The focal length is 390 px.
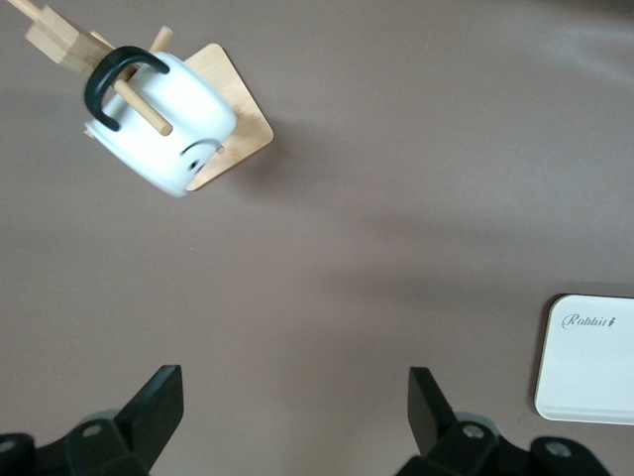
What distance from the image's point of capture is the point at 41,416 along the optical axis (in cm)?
64.2

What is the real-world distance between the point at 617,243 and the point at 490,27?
0.394 m

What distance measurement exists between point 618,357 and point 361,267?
463mm

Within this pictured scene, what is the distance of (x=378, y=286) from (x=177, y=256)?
1.057 feet

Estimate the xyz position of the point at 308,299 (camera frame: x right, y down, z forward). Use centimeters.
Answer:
(-1.9, 9.3, 61.8)

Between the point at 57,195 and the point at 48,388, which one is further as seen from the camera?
the point at 48,388

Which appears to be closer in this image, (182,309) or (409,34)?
(409,34)

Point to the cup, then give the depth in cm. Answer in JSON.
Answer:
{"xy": [186, 103], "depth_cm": 29.5}

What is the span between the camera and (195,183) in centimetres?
57.7

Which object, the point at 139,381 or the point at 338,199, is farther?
the point at 139,381

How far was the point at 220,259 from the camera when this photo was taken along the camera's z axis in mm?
606

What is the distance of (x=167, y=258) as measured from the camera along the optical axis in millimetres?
604

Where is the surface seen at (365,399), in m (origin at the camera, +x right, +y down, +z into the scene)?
(0.076, 0.265, 0.647)

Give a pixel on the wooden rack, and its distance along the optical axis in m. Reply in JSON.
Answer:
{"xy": [233, 149], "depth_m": 0.570}

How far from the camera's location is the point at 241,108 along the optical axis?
1.840 feet

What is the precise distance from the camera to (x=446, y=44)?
56.1 centimetres

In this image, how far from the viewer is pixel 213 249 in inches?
23.75

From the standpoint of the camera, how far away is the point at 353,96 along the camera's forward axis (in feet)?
1.871

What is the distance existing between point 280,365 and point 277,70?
1.514ft
